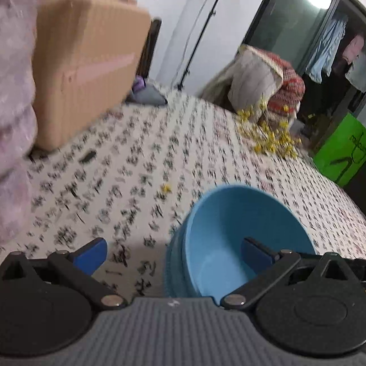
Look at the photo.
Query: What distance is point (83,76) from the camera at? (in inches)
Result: About 9.8 inches
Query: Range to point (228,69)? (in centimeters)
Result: About 116.7 centimeters
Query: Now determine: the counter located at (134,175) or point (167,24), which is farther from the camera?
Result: Point (167,24)
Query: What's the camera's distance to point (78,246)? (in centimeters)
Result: About 21.4 centimeters
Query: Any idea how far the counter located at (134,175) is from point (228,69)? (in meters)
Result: About 1.149 meters
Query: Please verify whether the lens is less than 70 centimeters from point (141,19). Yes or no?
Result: Yes
